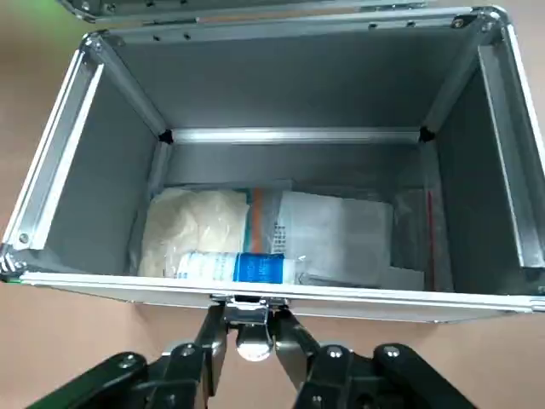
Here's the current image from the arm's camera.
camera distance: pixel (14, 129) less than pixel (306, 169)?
nope
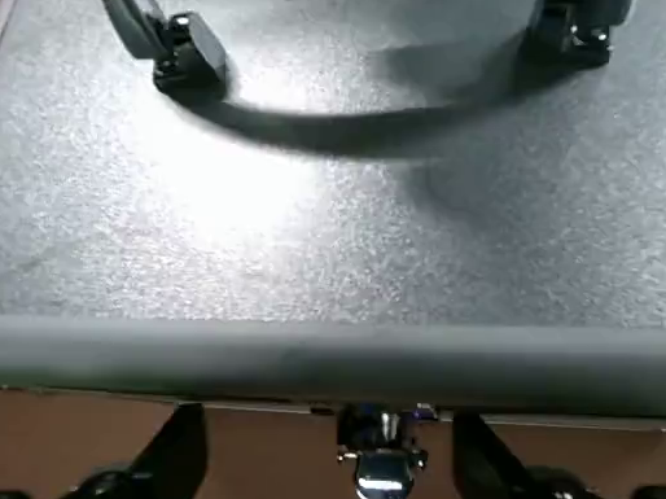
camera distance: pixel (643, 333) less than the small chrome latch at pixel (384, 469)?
yep
